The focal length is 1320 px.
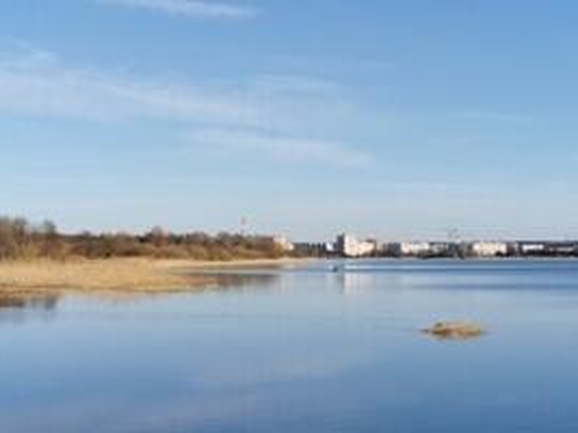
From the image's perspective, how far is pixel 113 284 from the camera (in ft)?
152

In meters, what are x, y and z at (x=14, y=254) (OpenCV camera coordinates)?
(-12.98, 1.79, 62.06)

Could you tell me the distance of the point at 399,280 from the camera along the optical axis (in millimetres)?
64259

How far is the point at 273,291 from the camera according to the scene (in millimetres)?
46528

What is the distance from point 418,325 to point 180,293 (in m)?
17.0

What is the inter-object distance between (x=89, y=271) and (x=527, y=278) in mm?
29035

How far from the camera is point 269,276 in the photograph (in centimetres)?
7012

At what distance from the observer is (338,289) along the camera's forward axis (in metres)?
49.9

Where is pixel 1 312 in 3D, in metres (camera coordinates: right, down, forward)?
(-6.84, 2.29, 31.20)

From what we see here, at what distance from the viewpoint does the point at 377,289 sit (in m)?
49.9

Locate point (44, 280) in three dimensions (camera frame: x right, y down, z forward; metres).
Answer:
(-8.53, 2.23, 45.84)

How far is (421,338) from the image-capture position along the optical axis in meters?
23.2

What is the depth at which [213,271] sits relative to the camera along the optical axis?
78825 mm

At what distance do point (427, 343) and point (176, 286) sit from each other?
25.6 metres

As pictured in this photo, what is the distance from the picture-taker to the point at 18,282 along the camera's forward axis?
146ft
